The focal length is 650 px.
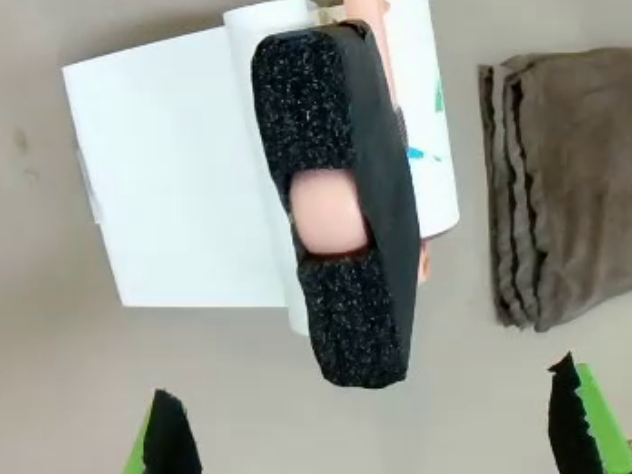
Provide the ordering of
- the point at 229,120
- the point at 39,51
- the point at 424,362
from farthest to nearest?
the point at 424,362 > the point at 39,51 > the point at 229,120

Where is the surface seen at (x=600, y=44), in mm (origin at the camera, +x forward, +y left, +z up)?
(388, -185, 126)

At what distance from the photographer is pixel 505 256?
0.367 m

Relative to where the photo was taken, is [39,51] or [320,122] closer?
[320,122]

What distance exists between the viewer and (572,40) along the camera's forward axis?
0.375m

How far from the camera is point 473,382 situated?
380mm

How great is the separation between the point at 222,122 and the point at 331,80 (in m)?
0.094

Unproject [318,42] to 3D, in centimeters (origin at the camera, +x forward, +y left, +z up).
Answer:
(12.7, 0.0, 3.9)

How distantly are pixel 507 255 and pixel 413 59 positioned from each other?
0.160 metres

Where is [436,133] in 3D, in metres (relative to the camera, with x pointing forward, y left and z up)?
(0.265, -0.050, 0.043)

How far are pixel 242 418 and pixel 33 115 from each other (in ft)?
0.560

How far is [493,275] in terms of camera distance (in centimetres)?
37.3

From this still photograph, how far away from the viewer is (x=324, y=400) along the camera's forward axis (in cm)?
33.2

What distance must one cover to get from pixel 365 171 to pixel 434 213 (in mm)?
136

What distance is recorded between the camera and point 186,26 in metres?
0.266

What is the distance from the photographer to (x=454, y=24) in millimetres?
330

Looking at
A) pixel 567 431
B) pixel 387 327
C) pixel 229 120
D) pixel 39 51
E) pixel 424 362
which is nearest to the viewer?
pixel 567 431

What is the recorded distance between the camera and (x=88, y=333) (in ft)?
0.881

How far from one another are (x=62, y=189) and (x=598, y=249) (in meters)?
0.323

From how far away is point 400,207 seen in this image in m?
0.162

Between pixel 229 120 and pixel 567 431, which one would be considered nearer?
pixel 567 431

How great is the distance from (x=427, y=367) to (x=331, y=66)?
0.862 ft
